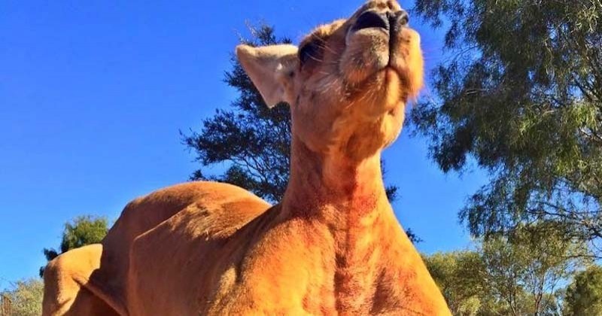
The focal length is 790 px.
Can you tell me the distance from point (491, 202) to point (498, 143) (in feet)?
5.59

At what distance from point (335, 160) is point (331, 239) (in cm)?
41

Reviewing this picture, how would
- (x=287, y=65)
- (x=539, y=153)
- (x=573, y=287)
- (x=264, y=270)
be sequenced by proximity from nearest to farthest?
(x=264, y=270)
(x=287, y=65)
(x=539, y=153)
(x=573, y=287)

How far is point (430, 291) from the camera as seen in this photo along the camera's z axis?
423 centimetres

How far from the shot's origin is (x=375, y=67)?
3.85 m

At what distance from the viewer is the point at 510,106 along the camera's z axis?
20.5 metres

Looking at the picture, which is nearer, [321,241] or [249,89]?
[321,241]

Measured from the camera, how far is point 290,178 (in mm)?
4520

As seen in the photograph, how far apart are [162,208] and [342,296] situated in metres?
2.86

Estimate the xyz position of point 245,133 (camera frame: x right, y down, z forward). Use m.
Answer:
(-1.82, -0.80, 26.05)

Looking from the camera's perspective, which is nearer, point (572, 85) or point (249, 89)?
point (572, 85)

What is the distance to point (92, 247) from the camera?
7258mm

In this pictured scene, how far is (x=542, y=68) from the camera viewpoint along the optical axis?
20.5 metres

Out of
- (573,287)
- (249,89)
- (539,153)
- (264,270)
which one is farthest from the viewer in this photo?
(573,287)

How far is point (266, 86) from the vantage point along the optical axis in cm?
530

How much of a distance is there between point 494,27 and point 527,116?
2.52 meters

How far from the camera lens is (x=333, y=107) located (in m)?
4.02

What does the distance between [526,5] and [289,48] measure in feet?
53.6

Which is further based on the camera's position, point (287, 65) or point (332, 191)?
point (287, 65)

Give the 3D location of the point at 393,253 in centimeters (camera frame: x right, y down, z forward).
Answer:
(49, 51, 423)

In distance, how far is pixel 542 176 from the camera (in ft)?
67.7

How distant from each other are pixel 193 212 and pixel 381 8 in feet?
8.37

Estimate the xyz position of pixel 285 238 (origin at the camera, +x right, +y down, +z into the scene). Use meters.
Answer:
(-0.08, 0.42, 4.14)
